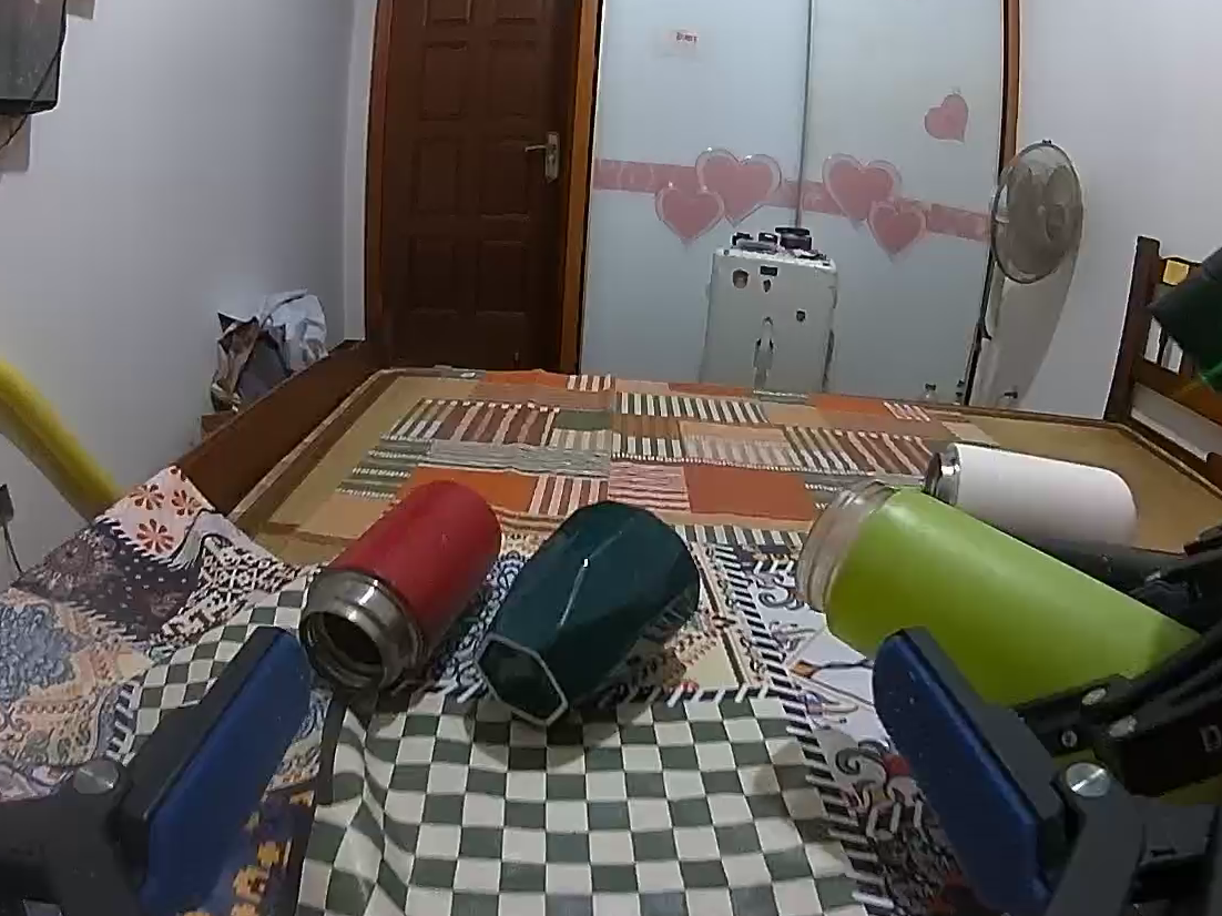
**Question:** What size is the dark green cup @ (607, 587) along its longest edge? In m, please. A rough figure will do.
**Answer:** Probably 0.10 metres.

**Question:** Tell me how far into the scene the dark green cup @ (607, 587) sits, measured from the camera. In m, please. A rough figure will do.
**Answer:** Approximately 0.26 metres.

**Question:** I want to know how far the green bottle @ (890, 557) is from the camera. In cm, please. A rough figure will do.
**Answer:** It's about 21 centimetres away.

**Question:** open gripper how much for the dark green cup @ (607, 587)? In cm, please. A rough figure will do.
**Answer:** Best guess: 6 centimetres.

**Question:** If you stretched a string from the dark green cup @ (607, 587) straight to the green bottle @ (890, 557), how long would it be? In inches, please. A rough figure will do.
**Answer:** Just about 4 inches.

